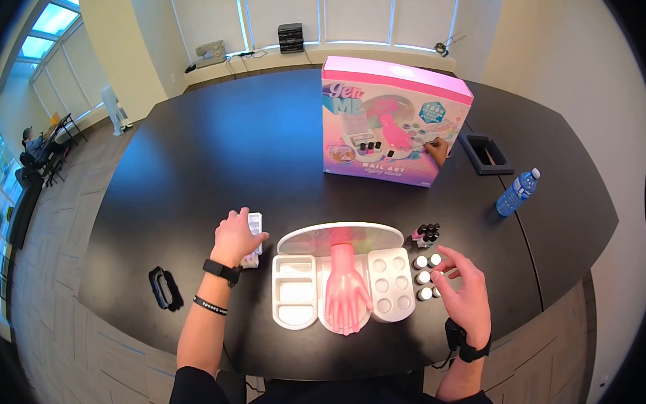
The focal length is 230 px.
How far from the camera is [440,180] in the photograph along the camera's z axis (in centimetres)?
62.8

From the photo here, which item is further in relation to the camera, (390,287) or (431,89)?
(390,287)

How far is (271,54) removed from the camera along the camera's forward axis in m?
1.99

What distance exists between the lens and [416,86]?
1.194 ft

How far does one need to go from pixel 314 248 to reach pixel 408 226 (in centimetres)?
25.5

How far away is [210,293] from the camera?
31.9 centimetres

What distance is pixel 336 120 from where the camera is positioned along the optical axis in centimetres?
47.0

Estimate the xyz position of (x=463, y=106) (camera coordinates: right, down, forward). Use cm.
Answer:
(28.8, -19.2, 36.8)

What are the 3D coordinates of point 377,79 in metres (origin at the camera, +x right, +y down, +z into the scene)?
(0.102, -0.228, 0.371)

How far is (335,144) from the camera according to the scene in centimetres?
53.7

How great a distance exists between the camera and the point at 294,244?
0.47 m

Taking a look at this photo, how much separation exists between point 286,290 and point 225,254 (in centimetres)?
17.0

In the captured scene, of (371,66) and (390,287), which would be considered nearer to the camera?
(371,66)

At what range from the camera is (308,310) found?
0.42 m

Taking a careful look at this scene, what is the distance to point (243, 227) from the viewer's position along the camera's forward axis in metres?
0.41

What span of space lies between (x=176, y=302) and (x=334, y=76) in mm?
613

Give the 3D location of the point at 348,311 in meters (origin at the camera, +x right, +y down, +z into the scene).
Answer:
(0.048, 0.201, 0.381)

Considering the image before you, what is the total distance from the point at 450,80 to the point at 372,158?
10.78 inches

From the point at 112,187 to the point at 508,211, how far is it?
1.53m

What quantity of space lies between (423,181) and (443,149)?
126mm
